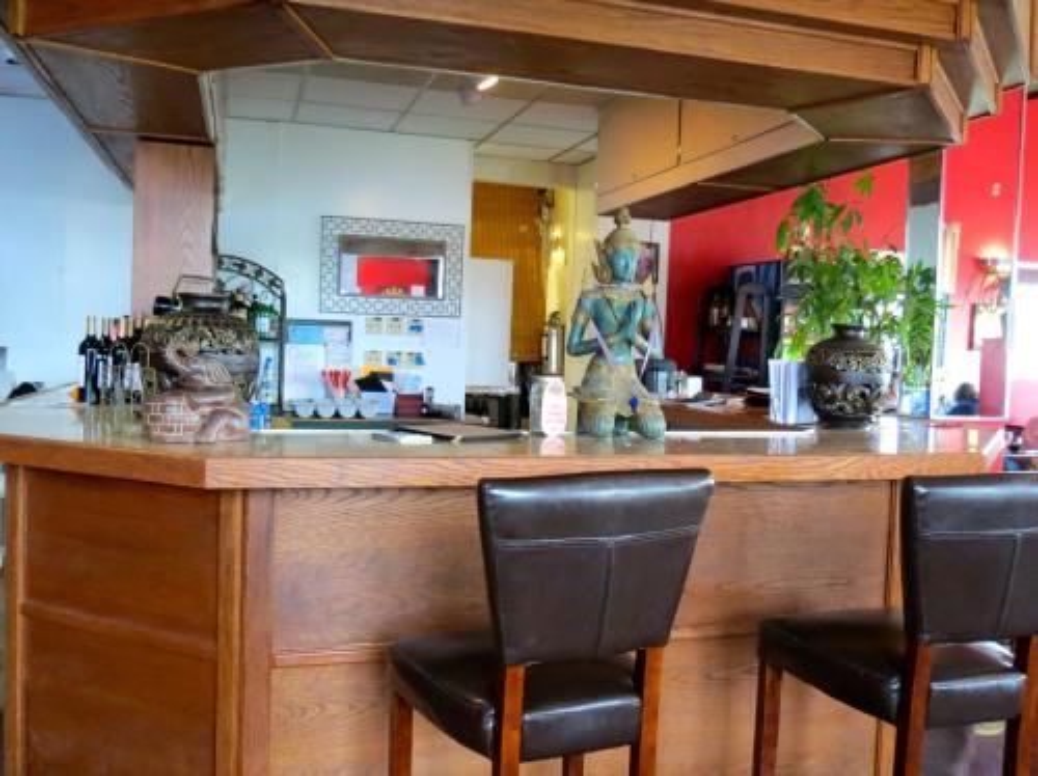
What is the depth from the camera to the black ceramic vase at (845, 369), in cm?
272.3
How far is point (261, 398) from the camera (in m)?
2.455
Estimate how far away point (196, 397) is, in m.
1.881
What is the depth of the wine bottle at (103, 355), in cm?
347.0
